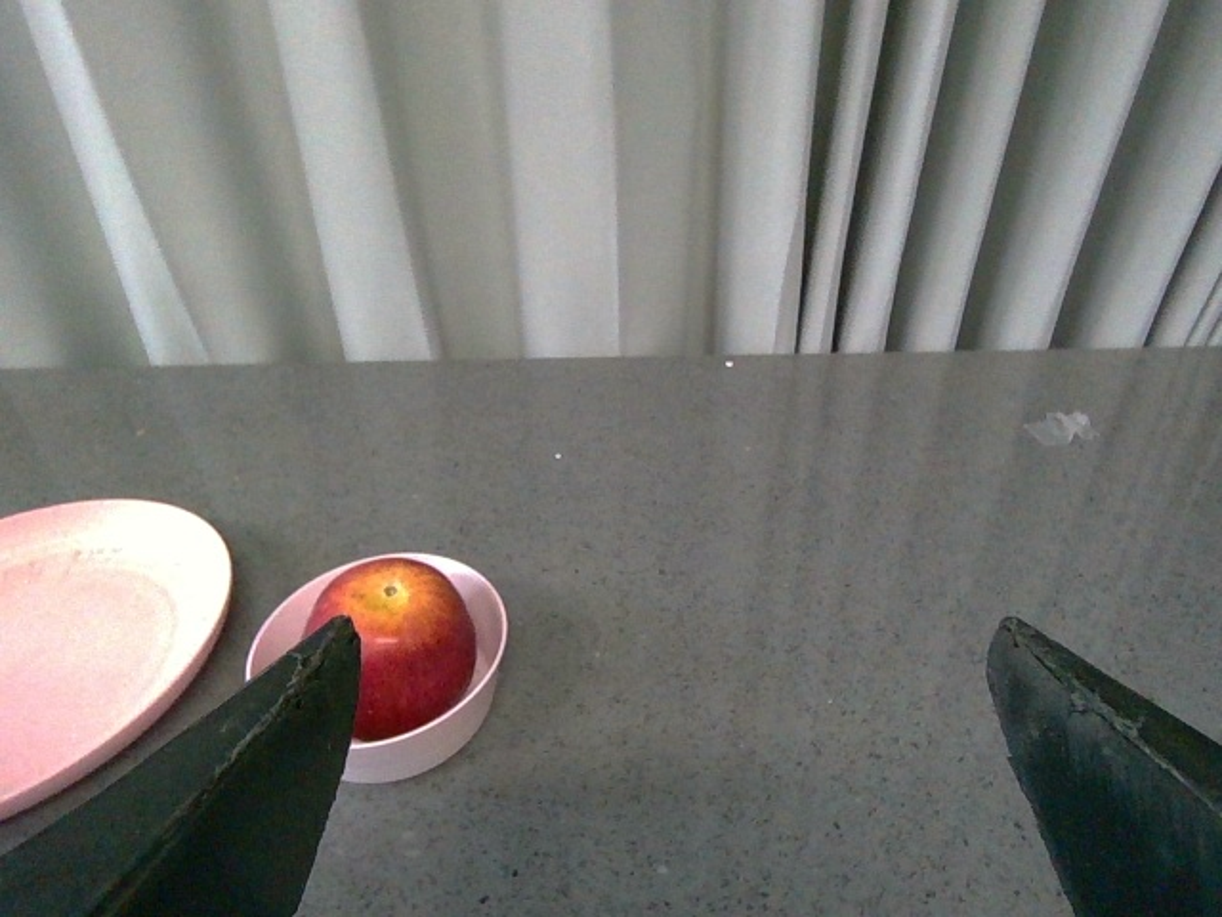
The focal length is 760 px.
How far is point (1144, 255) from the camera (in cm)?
65.6
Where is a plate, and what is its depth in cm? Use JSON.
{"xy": [111, 583], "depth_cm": 44.8}
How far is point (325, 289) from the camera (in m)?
0.711
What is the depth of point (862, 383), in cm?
67.4
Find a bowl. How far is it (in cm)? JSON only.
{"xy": [392, 759], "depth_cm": 32.8}
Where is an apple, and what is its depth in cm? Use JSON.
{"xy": [409, 616], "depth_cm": 33.4}
